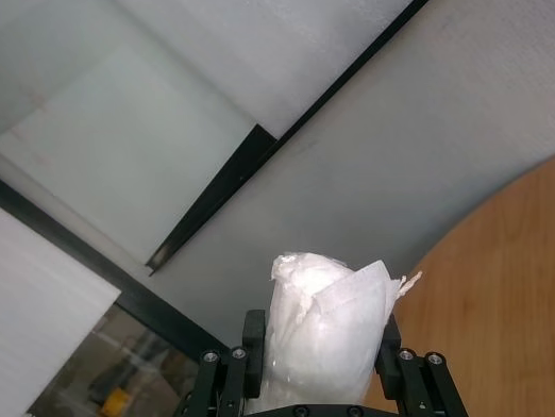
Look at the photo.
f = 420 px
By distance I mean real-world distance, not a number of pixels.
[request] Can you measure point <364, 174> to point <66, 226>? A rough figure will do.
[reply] Around 1.84 meters
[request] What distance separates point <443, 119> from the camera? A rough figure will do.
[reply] Around 0.53 meters
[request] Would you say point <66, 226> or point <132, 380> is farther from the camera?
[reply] Point <132, 380>
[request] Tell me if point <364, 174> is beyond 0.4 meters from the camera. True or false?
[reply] True
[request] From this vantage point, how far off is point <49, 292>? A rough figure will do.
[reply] Around 2.04 meters
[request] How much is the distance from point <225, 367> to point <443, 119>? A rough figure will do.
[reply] Around 0.49 meters
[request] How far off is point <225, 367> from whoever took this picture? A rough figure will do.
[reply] Around 0.14 meters
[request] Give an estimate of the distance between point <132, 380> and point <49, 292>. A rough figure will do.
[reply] Around 1.70 meters
